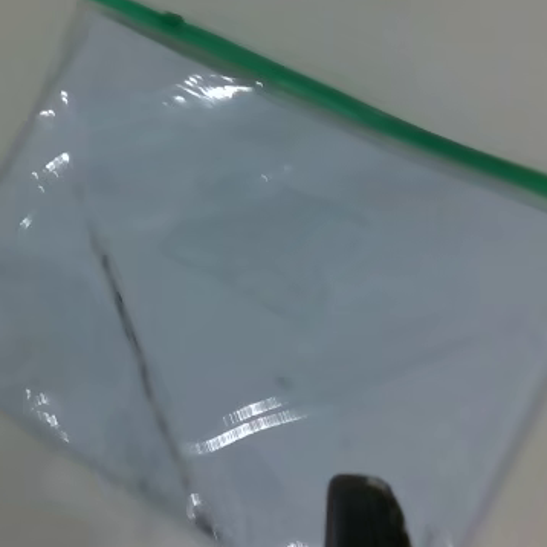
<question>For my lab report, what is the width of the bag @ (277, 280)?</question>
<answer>approx. 29.4 cm</answer>
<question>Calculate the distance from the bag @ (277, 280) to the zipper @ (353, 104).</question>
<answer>approx. 9.8 cm</answer>
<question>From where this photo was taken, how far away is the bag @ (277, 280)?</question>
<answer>approx. 44.9 cm</answer>
